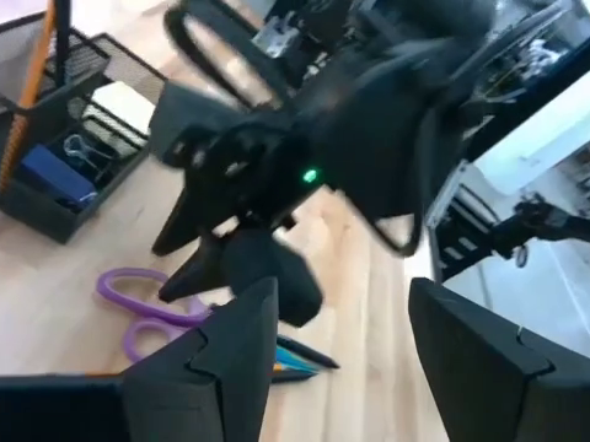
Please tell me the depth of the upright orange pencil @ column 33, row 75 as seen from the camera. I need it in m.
approx. 0.282 m
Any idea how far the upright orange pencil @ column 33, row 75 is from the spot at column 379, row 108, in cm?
approx. 25.7 cm
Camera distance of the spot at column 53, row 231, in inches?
approx. 11.5 in
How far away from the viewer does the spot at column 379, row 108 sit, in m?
approx. 0.152 m
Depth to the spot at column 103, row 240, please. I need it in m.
approx. 0.320 m
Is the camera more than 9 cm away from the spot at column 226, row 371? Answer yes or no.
no
